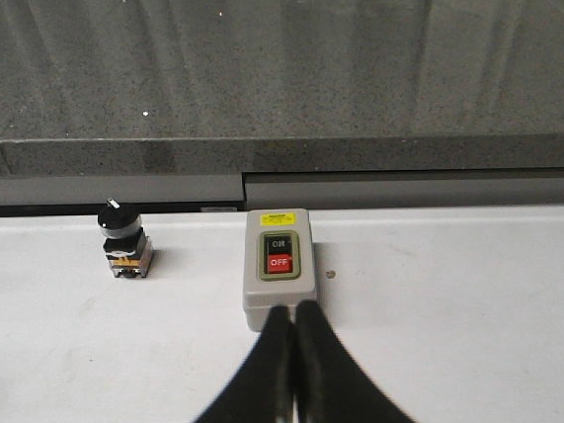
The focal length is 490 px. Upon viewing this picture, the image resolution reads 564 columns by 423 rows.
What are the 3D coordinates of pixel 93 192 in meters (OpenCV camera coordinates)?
(-0.196, -0.020, 0.511)

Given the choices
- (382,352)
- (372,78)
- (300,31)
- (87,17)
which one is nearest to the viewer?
(382,352)

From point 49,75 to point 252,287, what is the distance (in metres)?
0.381

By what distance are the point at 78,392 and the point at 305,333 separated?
330mm

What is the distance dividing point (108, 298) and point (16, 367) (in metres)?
0.084

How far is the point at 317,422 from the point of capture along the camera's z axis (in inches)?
2.71

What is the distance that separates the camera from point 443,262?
1.498ft

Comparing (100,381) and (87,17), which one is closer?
(100,381)

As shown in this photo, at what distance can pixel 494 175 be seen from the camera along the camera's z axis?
498mm

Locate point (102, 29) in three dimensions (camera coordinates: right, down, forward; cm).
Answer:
(-25.4, -25.8, 69.6)

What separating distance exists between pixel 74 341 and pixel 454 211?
383 millimetres

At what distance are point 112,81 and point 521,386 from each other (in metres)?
0.501

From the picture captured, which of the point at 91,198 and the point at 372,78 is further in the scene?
the point at 372,78

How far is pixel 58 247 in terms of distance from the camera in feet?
1.586

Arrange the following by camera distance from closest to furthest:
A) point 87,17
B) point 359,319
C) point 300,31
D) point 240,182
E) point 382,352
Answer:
point 382,352 < point 359,319 < point 240,182 < point 300,31 < point 87,17

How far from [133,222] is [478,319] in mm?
300

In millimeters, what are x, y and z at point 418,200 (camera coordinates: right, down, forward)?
(147, -12, 521)

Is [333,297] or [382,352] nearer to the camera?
[382,352]

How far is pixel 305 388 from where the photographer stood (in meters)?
0.084

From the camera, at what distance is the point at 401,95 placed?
1.699 ft

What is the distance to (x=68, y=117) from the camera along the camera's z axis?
489 mm

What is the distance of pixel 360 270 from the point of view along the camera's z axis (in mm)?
451

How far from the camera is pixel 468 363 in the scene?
1.230ft
